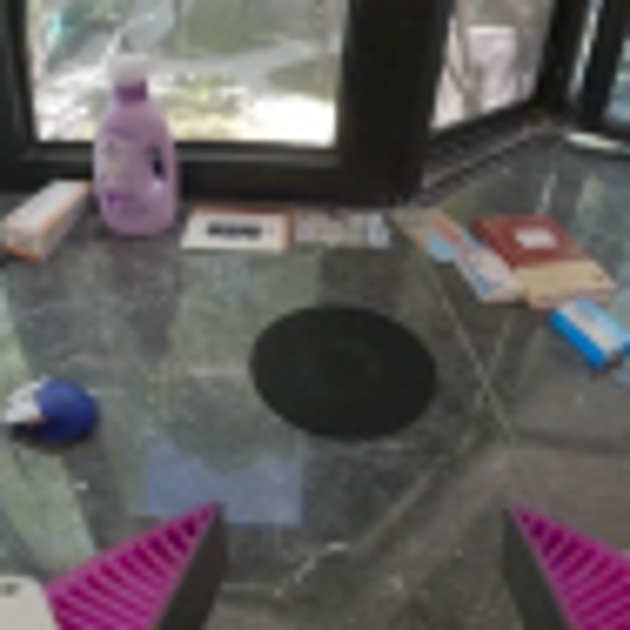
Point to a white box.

(43, 217)

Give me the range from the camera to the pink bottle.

Approximately 79.2 cm

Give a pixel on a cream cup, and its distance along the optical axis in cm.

I can't find the cream cup in this picture.

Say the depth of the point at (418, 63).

Approximately 81.5 cm

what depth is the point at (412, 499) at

Approximately 55.0 cm

